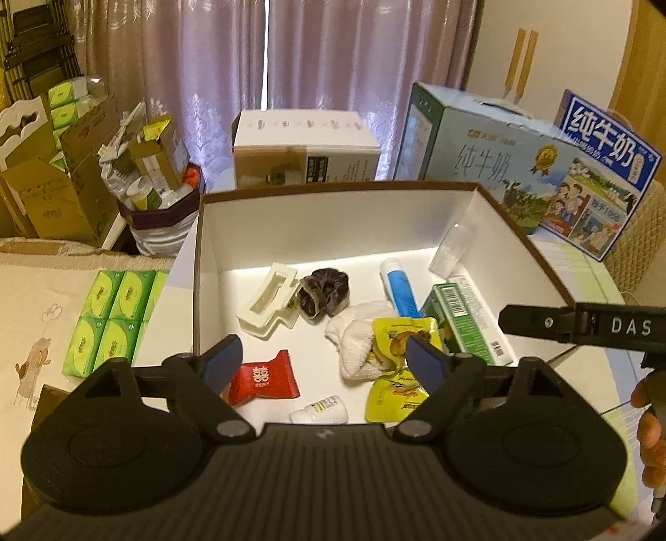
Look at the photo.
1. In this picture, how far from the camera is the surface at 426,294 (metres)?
Maybe 0.378 m.
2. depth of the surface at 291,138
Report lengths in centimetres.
35.6 cm or so.
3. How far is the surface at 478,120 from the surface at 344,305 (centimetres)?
Estimated: 28.8 cm.
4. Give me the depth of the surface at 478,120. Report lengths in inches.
Around 13.1 in.
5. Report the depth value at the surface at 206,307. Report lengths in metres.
0.242 m from the camera.
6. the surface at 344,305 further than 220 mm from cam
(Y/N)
Y.
